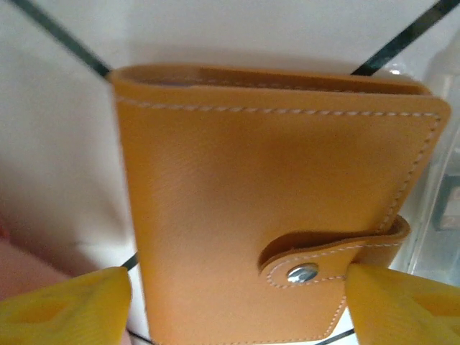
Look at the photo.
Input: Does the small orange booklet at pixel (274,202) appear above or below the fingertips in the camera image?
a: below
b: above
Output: b
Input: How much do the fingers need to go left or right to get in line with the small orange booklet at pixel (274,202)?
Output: right: 9 mm
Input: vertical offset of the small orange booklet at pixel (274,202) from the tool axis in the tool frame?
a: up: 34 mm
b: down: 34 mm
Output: a
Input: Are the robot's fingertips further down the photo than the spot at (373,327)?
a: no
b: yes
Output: a
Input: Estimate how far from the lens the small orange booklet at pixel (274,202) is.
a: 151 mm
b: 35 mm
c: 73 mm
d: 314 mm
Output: c
